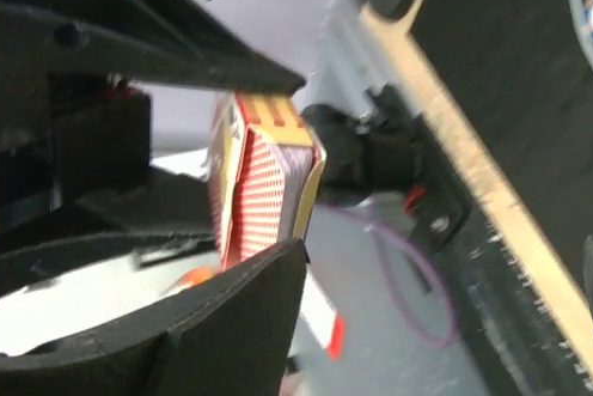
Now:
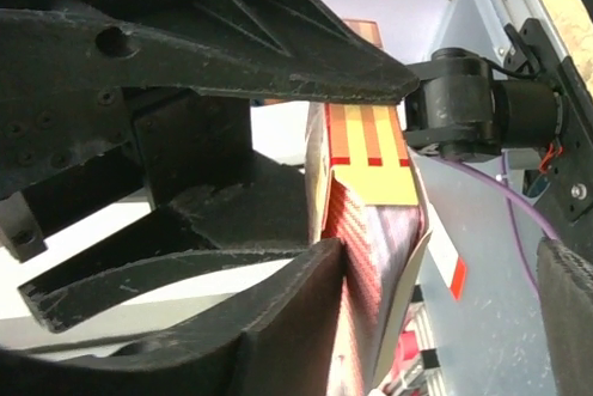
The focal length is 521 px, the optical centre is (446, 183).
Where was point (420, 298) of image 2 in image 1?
[297, 368]
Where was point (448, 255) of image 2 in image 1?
[325, 317]
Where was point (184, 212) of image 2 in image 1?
[92, 207]
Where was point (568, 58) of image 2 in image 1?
[422, 113]
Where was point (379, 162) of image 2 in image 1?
[282, 124]
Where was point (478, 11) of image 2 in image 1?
[340, 83]
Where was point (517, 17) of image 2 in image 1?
[375, 84]
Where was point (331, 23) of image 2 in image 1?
[235, 41]
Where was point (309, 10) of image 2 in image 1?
[214, 32]
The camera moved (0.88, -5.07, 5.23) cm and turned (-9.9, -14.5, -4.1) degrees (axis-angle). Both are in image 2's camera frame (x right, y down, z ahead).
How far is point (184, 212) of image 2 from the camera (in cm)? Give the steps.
Match in image 1: (92, 207)
Lens distortion: small
Corrected for the turn = (92, 207) rotated by (9.9, 14.5, 4.1) degrees = (259, 101)
Parallax in y = 101 - 212 = -111 px
Pixels from centre = 101 - 183 = -82 px
Depth = (focal length * move down - pixels from centre * move ahead) / parallax = (521 * (-5.07) - (-82) * 5.23) / (-111) = (-2641.47 - (-428.86)) / (-111) = -2212.61 / (-111) = 19.9 cm
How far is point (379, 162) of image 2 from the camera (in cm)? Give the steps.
Match in image 1: (282, 124)
Lens distortion: small
Corrected for the turn = (282, 124) rotated by (9.9, 14.5, 4.1) degrees = (424, 28)
Parallax in y = 28 - 162 = -134 px
Pixels from centre = 28 - 183 = -155 px
Depth = (focal length * move down - pixels from centre * move ahead) / parallax = (521 * (-5.07) - (-155) * 5.23) / (-134) = (-2641.47 - (-810.65)) / (-134) = -1830.82 / (-134) = 13.7 cm
